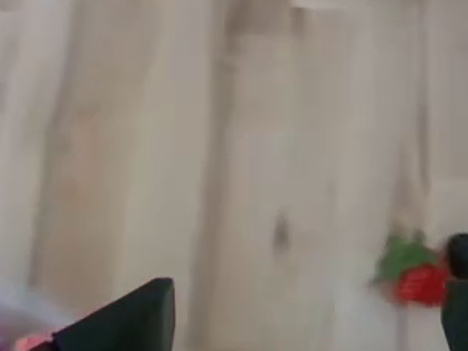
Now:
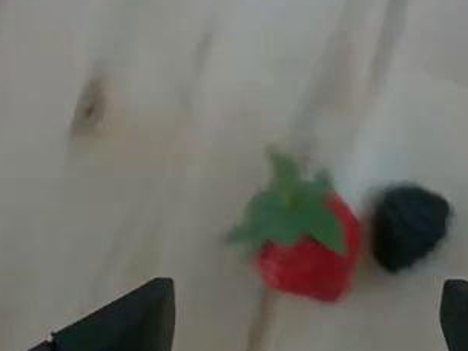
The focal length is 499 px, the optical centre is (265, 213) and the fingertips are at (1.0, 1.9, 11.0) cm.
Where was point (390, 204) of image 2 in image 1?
[455, 244]
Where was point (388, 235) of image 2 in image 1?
[458, 261]
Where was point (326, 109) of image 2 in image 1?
[404, 206]
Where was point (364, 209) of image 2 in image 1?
[441, 249]
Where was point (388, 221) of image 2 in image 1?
[456, 253]
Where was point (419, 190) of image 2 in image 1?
out of view
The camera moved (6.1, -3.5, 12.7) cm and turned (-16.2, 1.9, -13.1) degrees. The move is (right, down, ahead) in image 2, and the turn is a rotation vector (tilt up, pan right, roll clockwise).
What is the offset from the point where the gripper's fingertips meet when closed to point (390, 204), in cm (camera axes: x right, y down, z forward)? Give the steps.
Same point in image 1: (455, 244)
Lens distortion: small
With the camera's turn undone = (455, 244) rotated by (16.2, -1.9, 13.1) degrees = (442, 144)
Shift in y = 144 − 204 = -60 px
Pixels from centre = 144 − 213 = -69 px
Depth = (focal length × move down − pixels from centre × move ahead) / shift = (499 × (-3.5) − (-69) × 12.7) / (-60) = (-1746.5 − (-876.3)) / (-60) = -870.2 / (-60) = 14.5 cm
Right of the camera = (x − centre x) × depth / focal length = (390 − 265) × 14.5 / 499 = 3.6 cm
Down from the camera = (y − centre y) × depth / focal length = (204 − 213) × 14.5 / 499 = -0.3 cm
From the fingertips = (right, down, depth) − fingertips = (3.6, -0.3, 14.5) − (1.0, 1.9, 11.0) = (2.6, -2.2, 3.5) cm
Would the fingertips close on that exact spot? no
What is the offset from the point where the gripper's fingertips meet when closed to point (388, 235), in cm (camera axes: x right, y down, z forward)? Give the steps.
Same point in image 1: (458, 261)
Lens distortion: small
With the camera's turn undone = (458, 261) rotated by (16.2, -1.9, 13.1) degrees = (440, 161)
Shift in y = 161 − 235 = -74 px
Pixels from centre = 161 − 213 = -52 px
Depth = (focal length × move down − pixels from centre × move ahead) / shift = (499 × (-3.5) − (-52) × 12.7) / (-74) = (-1746.5 − (-660.4)) / (-74) = -1086.1 / (-74) = 14.7 cm
Right of the camera = (x − centre x) × depth / focal length = (388 − 265) × 14.7 / 499 = 3.6 cm
Down from the camera = (y − centre y) × depth / focal length = (235 − 213) × 14.7 / 499 = 0.6 cm
From the fingertips = (right, down, depth) − fingertips = (3.6, 0.6, 14.7) − (1.0, 1.9, 11.0) = (2.6, -1.3, 3.7) cm
Would the fingertips close on that exact spot? no
